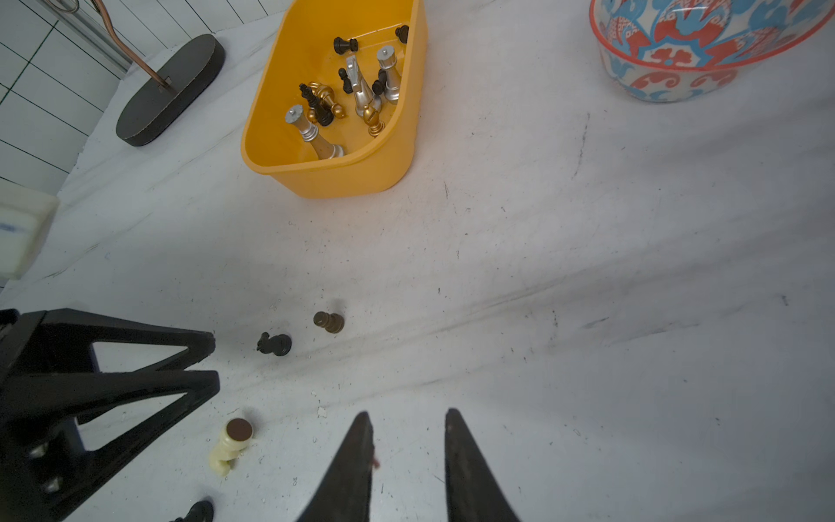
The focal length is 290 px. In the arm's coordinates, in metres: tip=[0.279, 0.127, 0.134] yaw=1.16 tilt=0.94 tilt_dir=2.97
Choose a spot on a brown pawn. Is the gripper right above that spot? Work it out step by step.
Brown pawn: at (328, 321)
Spot straight below the gripper: (461, 417)
Gap right in the picture: about -0.098 m
Gap up in the picture: about 0.063 m
Picture right, in the arm's axes = (cos(yaw), sin(yaw)) = (cos(1.16), sin(1.16)) = (0.399, 0.917)
Picture up, in the arm's axes = (-sin(yaw), cos(yaw)) = (-0.917, 0.399)
Move = gap right * picture right + gap up * picture up = -0.098 * (0.399, 0.917) + 0.063 * (-0.917, 0.399) = (-0.097, -0.065) m
New position = tip + move = (0.279, 0.127) + (-0.097, -0.065) = (0.182, 0.062) m
Distance to move = sqrt((-0.097)^2 + (-0.065)^2) = 0.117 m
Lined up (within 0.02 m)? 0.117 >= 0.02, so no
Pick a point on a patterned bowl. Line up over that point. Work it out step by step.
Patterned bowl: at (676, 48)
Spot straight below the gripper: (461, 417)
Gap right in the picture: about 0.186 m
Gap up in the picture: about 0.239 m
Picture right, in the arm's axes = (cos(yaw), sin(yaw)) = (cos(1.16), sin(1.16)) = (0.399, 0.917)
Picture up, in the arm's axes = (-sin(yaw), cos(yaw)) = (-0.917, 0.399)
Move = gap right * picture right + gap up * picture up = 0.186 * (0.399, 0.917) + 0.239 * (-0.917, 0.399) = (-0.145, 0.266) m
New position = tip + move = (0.279, 0.127) + (-0.145, 0.266) = (0.134, 0.393) m
Distance to move = sqrt((-0.145)^2 + 0.266^2) = 0.303 m
Lined up before moving (within 0.02 m)? 0.303 >= 0.02, so no
